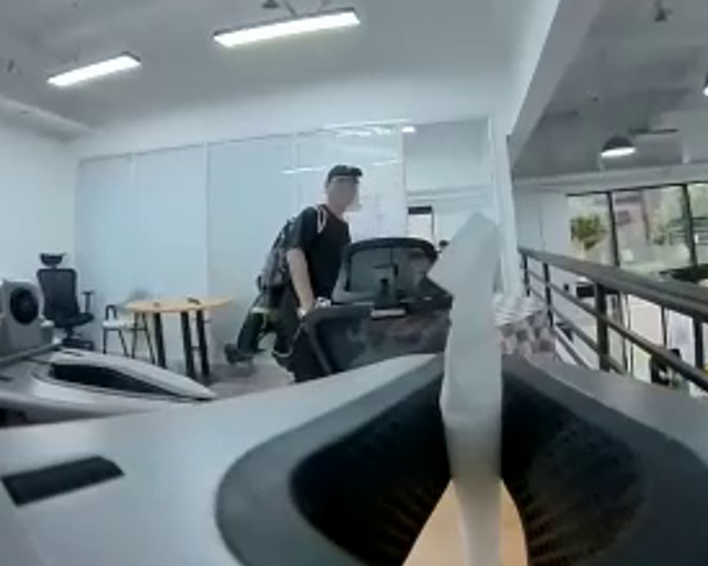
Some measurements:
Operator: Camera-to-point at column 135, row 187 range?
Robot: 15.9 feet
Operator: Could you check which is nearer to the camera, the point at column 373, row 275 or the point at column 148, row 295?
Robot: the point at column 373, row 275
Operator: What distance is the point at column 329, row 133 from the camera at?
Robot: 13.3 feet
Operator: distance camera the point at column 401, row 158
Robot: 12.7 feet
